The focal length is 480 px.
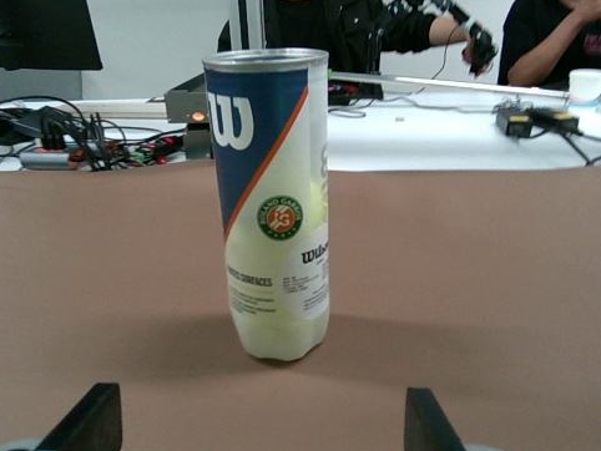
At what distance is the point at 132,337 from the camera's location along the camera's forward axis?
0.38 meters

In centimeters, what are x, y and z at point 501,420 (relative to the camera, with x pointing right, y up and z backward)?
(12.3, -12.0, -29.4)

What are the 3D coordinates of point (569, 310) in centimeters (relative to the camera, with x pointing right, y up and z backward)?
(22.0, -7.0, -39.4)

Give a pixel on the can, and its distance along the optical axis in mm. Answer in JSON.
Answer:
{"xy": [272, 203], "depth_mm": 293}

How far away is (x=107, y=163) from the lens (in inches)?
31.64

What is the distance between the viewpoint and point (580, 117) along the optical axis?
99.9 cm

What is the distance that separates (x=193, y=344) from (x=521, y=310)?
26.7 centimetres

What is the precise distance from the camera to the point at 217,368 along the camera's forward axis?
1.136 ft

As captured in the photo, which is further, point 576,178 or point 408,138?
point 408,138

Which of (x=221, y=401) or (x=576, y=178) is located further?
(x=576, y=178)

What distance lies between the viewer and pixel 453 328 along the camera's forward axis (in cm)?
37.9

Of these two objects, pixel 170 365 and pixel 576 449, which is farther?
pixel 170 365

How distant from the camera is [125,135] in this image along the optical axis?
102.4cm

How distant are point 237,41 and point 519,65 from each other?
47.07 inches

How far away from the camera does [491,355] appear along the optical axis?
0.35m

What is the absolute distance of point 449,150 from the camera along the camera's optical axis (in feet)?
2.77

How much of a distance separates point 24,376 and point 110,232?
24.2 cm

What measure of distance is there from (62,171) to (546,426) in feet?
2.53
